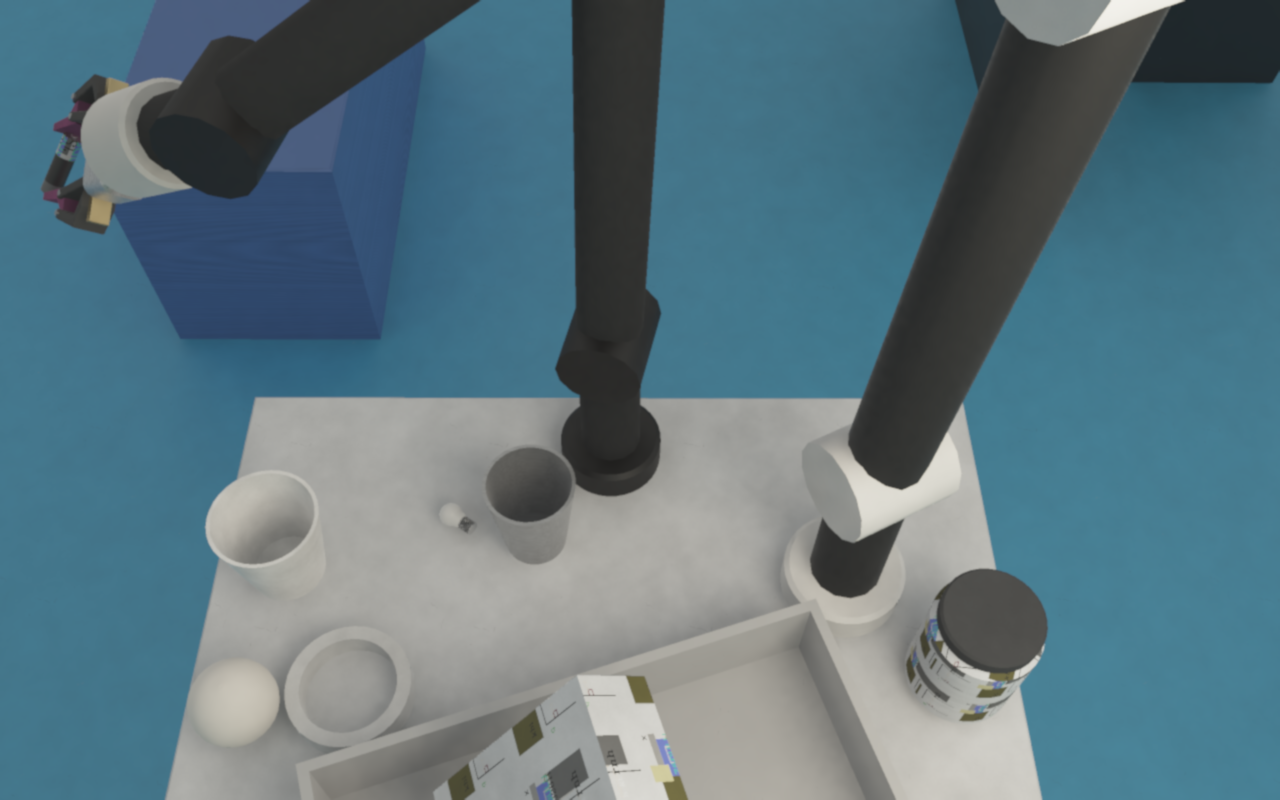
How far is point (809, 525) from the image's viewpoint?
96.3 centimetres

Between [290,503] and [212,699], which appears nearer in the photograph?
[212,699]

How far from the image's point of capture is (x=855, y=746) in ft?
2.81

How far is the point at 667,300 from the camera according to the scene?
7.240 ft

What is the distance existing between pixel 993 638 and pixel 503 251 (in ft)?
5.30

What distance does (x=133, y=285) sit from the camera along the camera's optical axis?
2.21 metres

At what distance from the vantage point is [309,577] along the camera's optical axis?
36.98 inches

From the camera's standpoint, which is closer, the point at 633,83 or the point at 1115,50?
the point at 1115,50

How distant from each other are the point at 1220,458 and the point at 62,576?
1.98 metres

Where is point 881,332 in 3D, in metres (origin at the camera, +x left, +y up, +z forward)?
(-0.459, 0.128, 2.168)

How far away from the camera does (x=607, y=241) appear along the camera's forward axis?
764mm

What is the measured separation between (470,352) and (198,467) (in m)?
0.52

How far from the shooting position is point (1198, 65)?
2537mm

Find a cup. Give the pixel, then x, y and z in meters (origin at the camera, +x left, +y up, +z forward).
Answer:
[530, 498], at (0.095, -0.085, 0.988)

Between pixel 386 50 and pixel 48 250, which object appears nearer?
pixel 386 50

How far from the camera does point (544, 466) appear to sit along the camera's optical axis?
0.95 metres

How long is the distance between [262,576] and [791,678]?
428 mm

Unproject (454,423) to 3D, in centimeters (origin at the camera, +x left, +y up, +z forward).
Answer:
(17.2, -2.2, 105.8)
